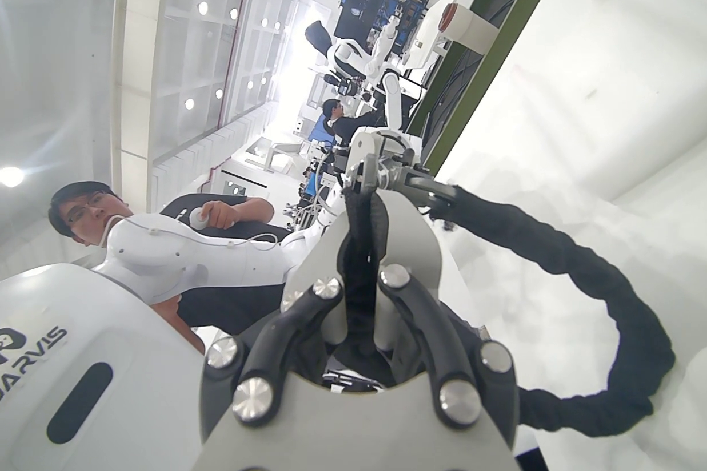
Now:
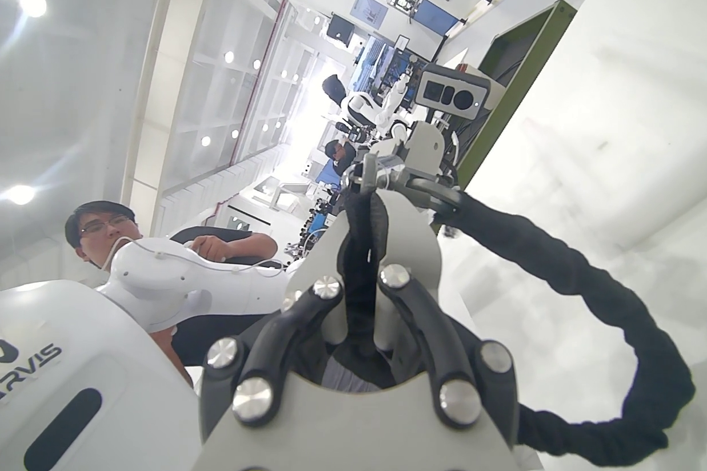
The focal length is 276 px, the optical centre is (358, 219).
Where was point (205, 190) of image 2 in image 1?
[196, 156]
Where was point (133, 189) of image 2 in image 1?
[122, 160]
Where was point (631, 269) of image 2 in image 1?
[612, 221]
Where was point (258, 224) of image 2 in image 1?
[254, 187]
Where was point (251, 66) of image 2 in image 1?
[228, 16]
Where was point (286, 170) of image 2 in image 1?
[277, 130]
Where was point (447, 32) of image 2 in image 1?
out of view
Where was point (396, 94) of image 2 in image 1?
[386, 39]
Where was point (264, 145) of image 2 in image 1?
[251, 104]
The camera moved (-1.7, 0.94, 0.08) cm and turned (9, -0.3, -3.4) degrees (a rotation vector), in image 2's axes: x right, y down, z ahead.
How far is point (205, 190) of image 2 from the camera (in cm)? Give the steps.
Match in image 1: (196, 156)
Lens distortion: small
With the camera's turn undone = (196, 156) rotated by (-9, 0.3, 3.4) degrees = (205, 191)
Shift in y = 191 - 190 = 1 px, too small to triangulate
Estimated depth ~ 558.5 cm
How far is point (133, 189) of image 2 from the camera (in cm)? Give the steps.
Match in image 1: (122, 160)
Lens distortion: too large to triangulate
Estimated depth ~ 416.7 cm
